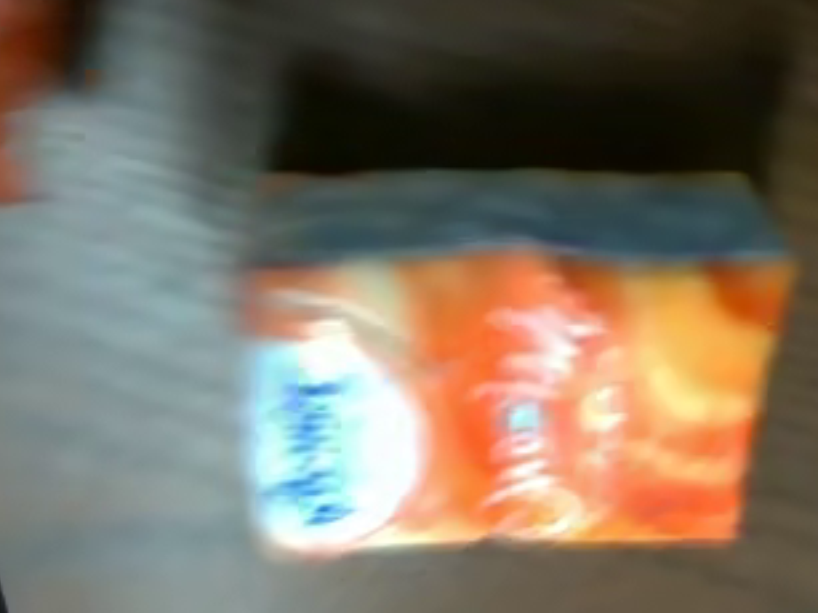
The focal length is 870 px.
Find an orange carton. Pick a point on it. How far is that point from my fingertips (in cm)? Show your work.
Where the fingertips would meet: at (416, 607), depth ≈ 9.5 cm
Orange carton: at (507, 358), depth ≈ 10.6 cm
Ahead = object depth - fingertip depth = 10.6 - 9.5 = 1.1 cm
Right of the fingertips ≈ 1.1 cm
Down from the fingertips ≈ -2.6 cm
Total distance = √(ahead² + right² + down²) = √(1.1² + 1.1² + (-2.6)²) = 3.0 cm
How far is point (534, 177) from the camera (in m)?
0.124
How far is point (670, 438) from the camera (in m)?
0.111
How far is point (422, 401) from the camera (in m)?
0.108
